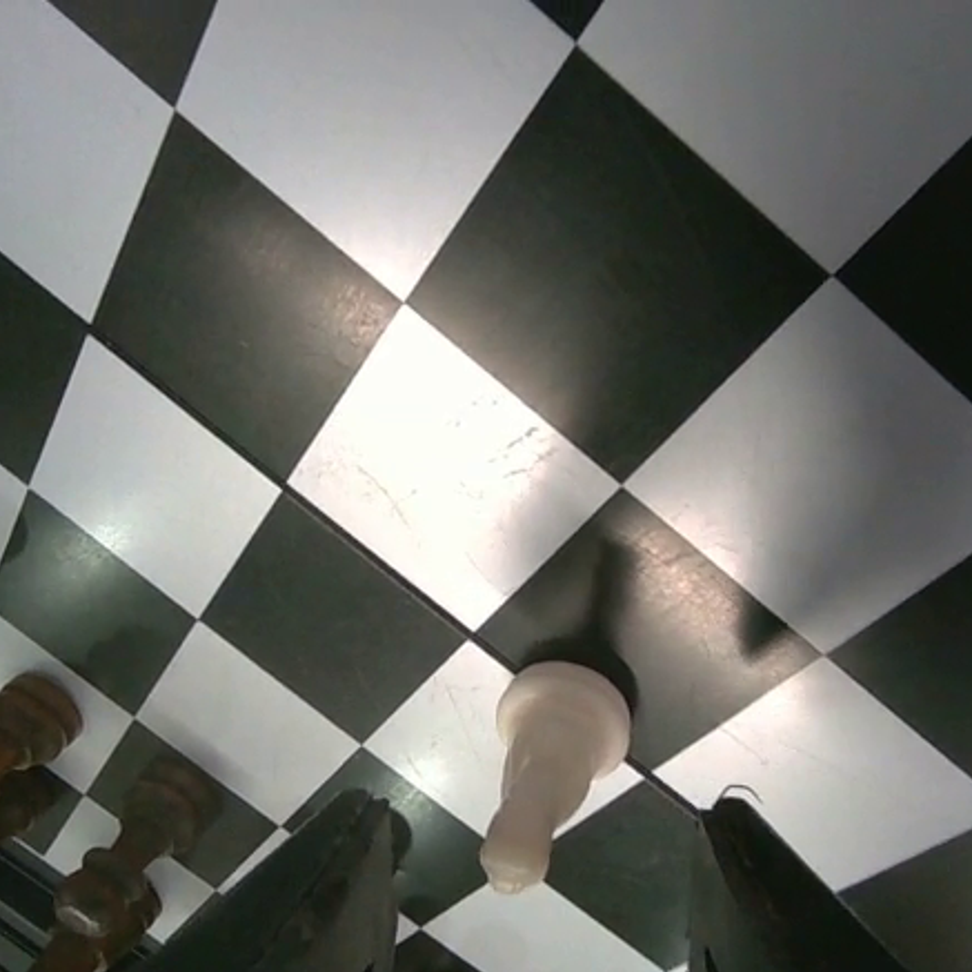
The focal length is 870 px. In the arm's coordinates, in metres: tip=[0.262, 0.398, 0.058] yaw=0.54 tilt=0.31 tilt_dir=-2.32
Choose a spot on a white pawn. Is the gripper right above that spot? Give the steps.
White pawn: at (566, 721)
Spot straight below the gripper: (548, 841)
Gap right in the picture ≈ -0.003 m
Gap up in the picture ≈ 0.003 m
Picture right, in the arm's axes = (cos(yaw), sin(yaw)) = (cos(0.54), sin(0.54)) = (0.858, 0.514)
Picture up, in the arm's axes = (-sin(yaw), cos(yaw)) = (-0.514, 0.858)
Move = gap right × picture right + gap up × picture up = -0.003 × (0.858, 0.514) + 0.003 × (-0.514, 0.858) = (-0.004, 0.001) m
Goal = tip + move = (0.262, 0.398) + (-0.004, 0.001) = (0.258, 0.399) m
Length of the move = √((-0.004)² + 0.001²) = 0.004 m
Lined up (within 0.02 m)? 0.004 < 0.02, so yes
